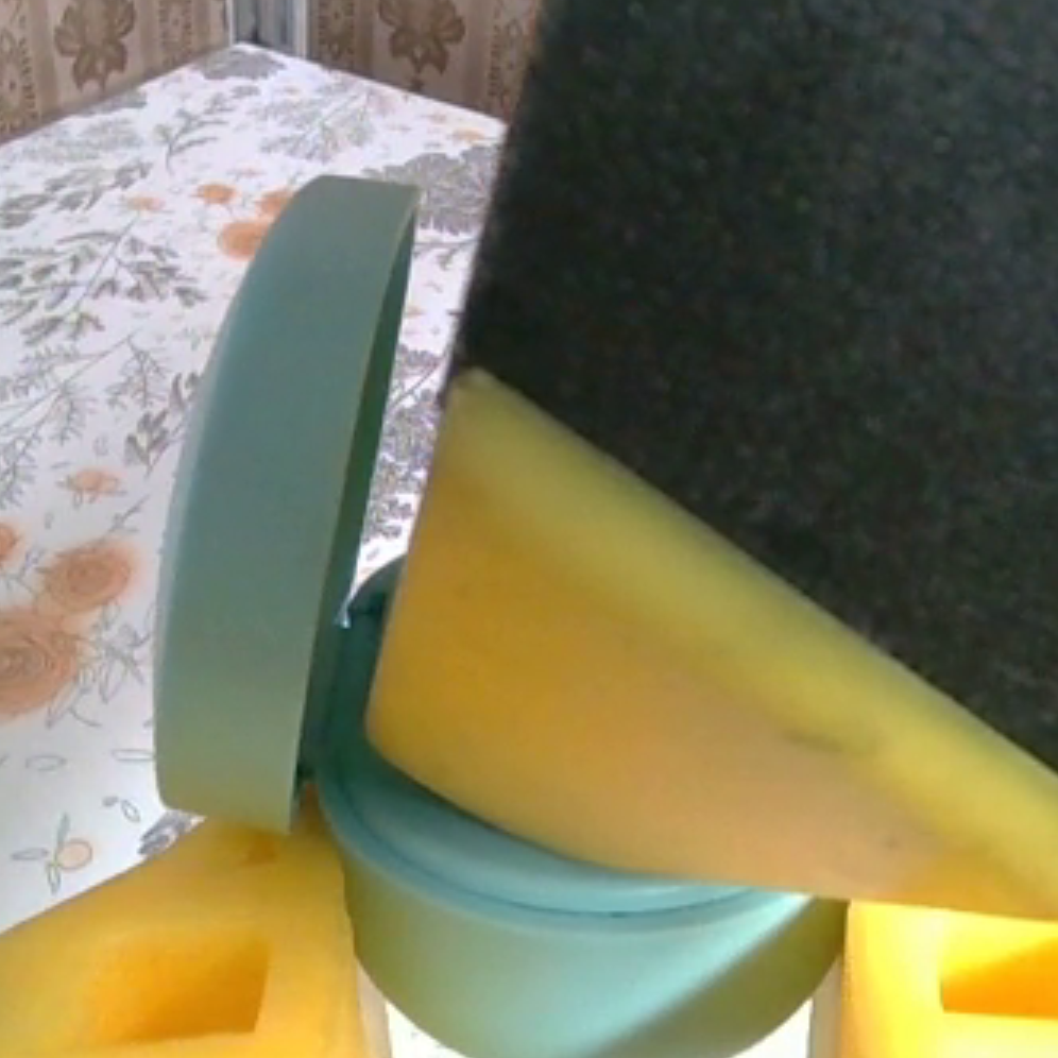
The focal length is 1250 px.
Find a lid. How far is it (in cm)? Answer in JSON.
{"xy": [275, 498], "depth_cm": 6.3}
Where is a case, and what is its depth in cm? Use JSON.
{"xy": [562, 960], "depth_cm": 7.1}
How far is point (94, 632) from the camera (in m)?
0.40
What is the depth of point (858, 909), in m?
0.07
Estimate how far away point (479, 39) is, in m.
0.83
